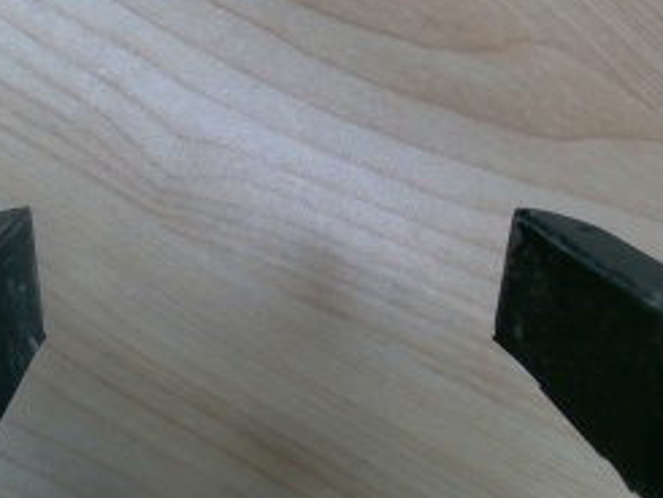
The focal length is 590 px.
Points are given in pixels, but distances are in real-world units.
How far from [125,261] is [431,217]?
6.6 centimetres

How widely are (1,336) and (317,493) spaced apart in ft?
0.24

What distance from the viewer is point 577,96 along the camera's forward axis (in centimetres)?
14.5

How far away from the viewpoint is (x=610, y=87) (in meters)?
0.15

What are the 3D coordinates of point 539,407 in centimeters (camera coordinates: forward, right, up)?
(14.3, 4.6, -3.5)

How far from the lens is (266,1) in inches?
4.67

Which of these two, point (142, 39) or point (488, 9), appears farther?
point (488, 9)

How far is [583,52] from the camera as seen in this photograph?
0.479 feet

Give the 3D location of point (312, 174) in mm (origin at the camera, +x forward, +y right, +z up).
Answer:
(122, -4, 15)

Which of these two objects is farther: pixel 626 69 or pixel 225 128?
pixel 626 69

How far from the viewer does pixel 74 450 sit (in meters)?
0.11

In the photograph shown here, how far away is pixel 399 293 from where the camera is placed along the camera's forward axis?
0.13m

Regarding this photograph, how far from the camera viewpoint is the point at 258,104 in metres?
0.12

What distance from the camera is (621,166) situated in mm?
150

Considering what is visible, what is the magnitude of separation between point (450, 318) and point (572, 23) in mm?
75

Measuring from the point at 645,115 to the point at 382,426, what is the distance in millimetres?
97

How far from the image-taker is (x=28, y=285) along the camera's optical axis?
8.5cm

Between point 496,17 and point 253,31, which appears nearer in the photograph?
point 253,31

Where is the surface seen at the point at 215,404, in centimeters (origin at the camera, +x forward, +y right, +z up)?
(11.5, -2.3, -3.1)

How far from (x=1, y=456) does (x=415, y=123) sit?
0.11 metres

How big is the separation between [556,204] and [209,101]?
8.3 cm
